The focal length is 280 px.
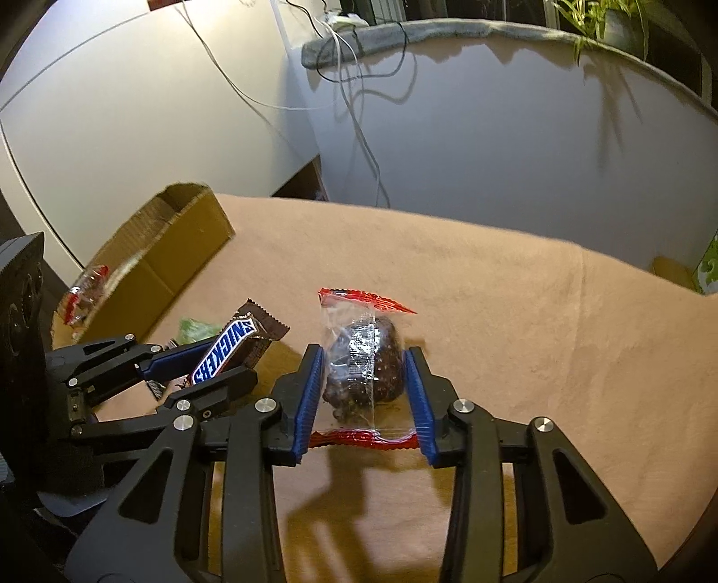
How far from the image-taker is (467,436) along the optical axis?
0.063 meters

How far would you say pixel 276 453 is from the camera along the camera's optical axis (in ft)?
0.201

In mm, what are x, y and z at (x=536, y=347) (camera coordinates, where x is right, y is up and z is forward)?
(105, -39, 137)

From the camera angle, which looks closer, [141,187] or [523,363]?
[523,363]

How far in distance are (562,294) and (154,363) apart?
26.3cm

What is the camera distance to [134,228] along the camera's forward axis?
29.5cm

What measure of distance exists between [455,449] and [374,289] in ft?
0.457

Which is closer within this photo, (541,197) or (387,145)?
(541,197)

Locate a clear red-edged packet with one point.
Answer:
[85, 292]

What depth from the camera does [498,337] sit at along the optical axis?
0.149 m

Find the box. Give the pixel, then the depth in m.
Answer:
(180, 242), 0.227 m

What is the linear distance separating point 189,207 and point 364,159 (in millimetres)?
542

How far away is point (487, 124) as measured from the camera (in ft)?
1.482

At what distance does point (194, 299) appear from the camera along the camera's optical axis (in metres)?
0.231

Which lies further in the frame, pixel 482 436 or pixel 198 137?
pixel 198 137

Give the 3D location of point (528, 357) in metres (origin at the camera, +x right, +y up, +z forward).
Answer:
(0.098, -0.044, 0.135)

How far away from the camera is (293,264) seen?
0.229m

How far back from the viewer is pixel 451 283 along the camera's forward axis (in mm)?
183

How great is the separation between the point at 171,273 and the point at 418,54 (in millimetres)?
565

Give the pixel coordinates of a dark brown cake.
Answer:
[366, 363]
